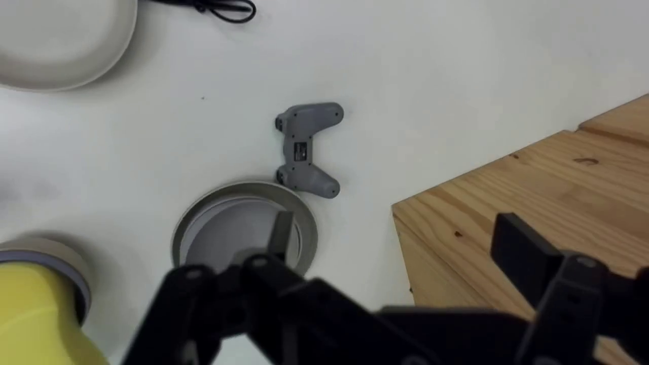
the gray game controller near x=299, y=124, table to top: 49mm.
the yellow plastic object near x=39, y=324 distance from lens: 418mm.
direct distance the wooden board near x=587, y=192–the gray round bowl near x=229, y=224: 512mm.
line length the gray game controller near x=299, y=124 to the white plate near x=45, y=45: 311mm.
